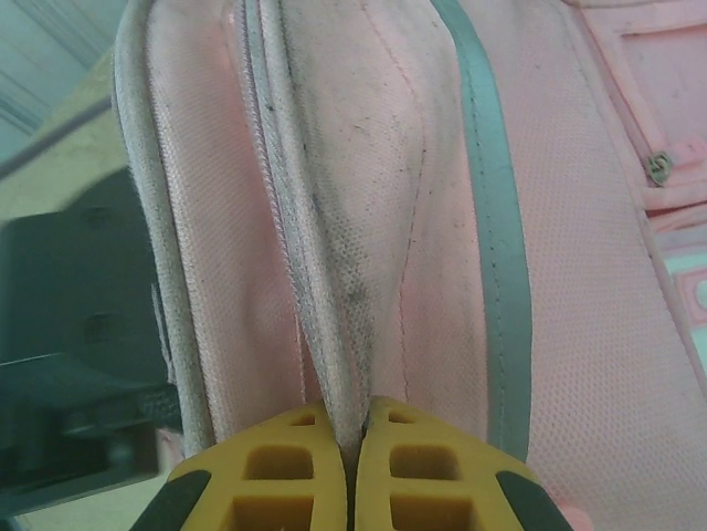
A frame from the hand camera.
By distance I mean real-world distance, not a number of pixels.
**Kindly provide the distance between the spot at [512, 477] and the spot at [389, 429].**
2.2 centimeters

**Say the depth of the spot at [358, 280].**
8.9 centimeters

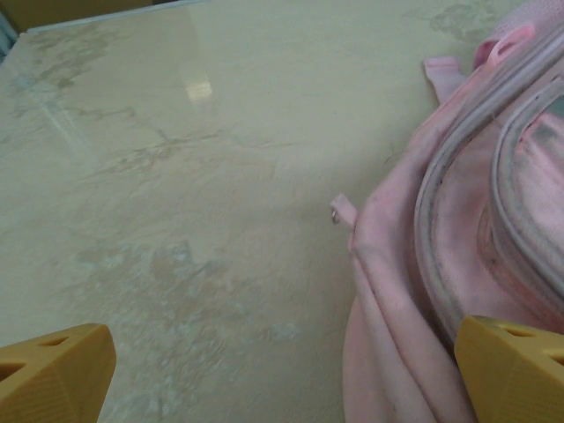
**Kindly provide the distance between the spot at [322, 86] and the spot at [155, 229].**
17.1 centimeters

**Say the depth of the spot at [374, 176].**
21.9 centimeters

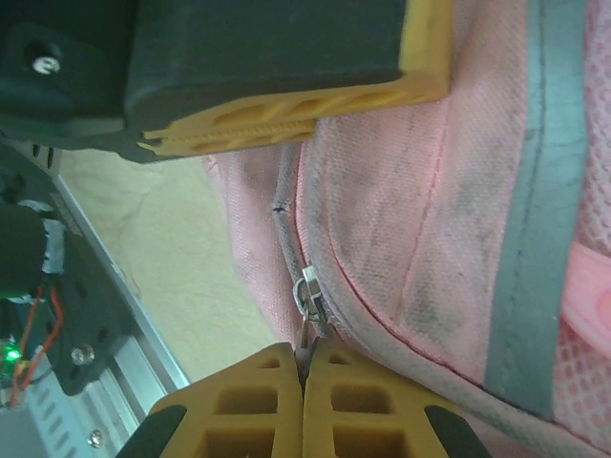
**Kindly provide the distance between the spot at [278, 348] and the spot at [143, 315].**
16.2 centimeters

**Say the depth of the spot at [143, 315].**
21.9 centimeters

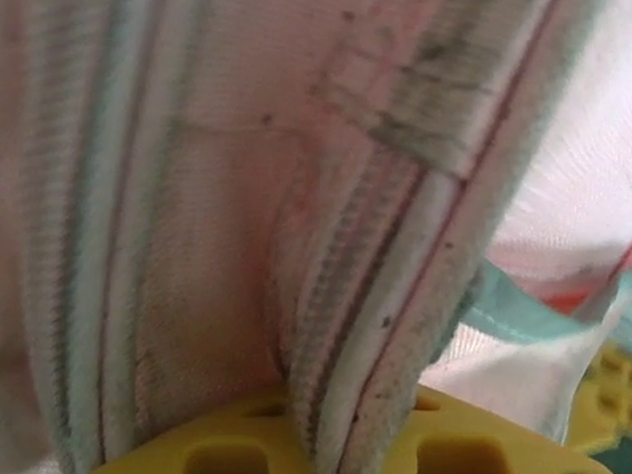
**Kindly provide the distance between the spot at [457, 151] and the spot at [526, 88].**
0.9 centimeters

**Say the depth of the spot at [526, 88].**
6.0 centimeters

